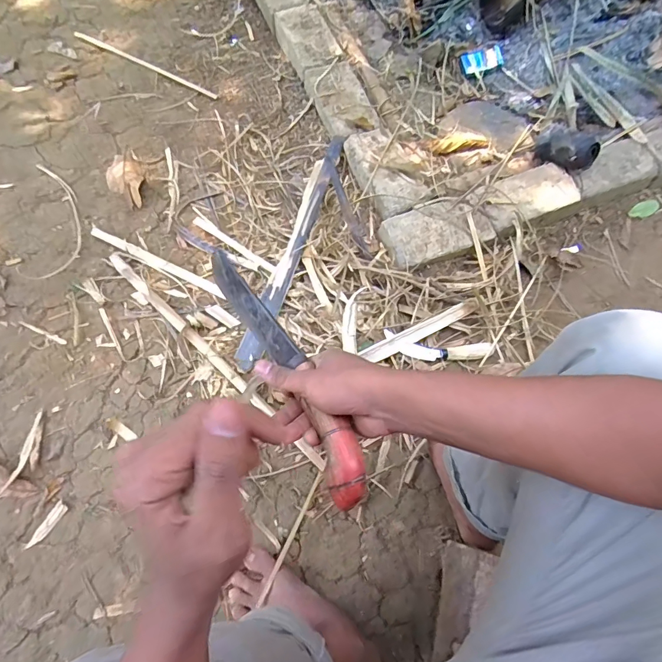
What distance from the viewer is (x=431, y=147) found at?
92.5 cm

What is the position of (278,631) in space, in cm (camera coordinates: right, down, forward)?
(-5.8, 33.1, 46.8)

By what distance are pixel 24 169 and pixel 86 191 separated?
0.161 metres

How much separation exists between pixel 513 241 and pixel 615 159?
32.1cm

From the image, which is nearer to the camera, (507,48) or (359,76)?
(359,76)

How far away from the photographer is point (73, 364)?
779mm

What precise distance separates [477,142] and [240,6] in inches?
31.47

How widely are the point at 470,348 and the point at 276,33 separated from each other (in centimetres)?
96.1

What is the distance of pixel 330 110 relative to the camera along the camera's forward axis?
0.943 m

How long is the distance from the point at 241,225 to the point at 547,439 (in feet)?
2.428

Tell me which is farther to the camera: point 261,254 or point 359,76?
point 359,76

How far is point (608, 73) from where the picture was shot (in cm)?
115.0

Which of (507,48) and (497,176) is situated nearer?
(497,176)

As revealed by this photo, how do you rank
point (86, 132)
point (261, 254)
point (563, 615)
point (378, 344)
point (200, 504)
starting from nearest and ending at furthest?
point (200, 504) → point (563, 615) → point (378, 344) → point (261, 254) → point (86, 132)

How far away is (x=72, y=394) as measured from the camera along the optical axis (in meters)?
0.756

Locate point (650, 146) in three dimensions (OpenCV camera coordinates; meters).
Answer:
(0.721, -0.416, 0.956)

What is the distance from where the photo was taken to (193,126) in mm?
1010

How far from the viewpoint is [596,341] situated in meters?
0.348

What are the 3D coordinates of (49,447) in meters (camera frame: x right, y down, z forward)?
(-0.481, 0.199, 0.723)

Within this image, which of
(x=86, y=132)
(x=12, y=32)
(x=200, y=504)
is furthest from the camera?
(x=12, y=32)

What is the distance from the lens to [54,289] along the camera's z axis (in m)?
0.831

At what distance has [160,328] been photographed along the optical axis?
0.790m

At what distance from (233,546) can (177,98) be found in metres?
1.133
